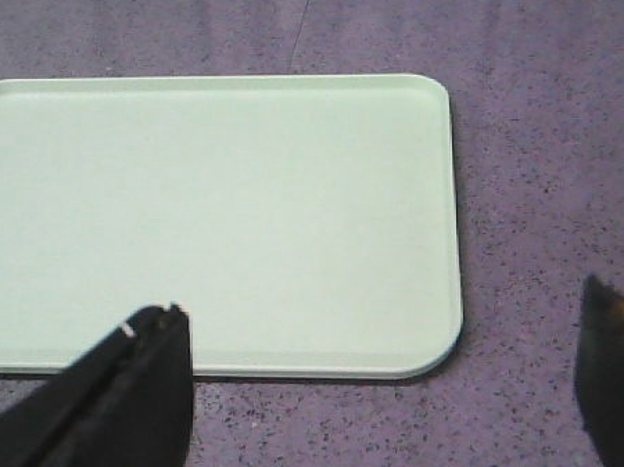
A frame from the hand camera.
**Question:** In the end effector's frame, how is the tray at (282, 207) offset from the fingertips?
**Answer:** left 0.057 meters, down 0.104 meters, forward 0.290 meters

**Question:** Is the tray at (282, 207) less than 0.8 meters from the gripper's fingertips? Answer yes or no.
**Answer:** yes

